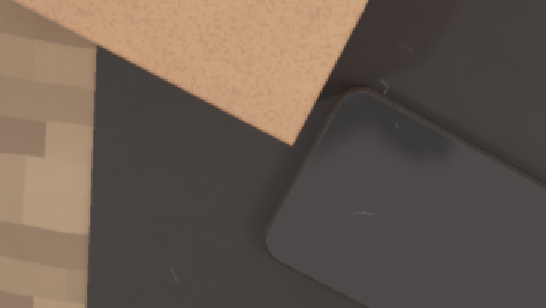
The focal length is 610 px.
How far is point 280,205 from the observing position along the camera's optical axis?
0.225 meters

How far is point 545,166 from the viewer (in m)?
0.217

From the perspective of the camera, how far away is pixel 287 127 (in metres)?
0.151

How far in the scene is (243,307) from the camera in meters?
0.245

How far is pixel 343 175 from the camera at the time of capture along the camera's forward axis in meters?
0.219

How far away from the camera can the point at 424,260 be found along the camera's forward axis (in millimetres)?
222

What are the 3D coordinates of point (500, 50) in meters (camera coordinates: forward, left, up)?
(0.210, -0.081, 0.037)

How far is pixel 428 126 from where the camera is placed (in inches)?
8.32

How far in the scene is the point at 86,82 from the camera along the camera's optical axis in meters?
0.234

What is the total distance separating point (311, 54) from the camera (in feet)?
0.479
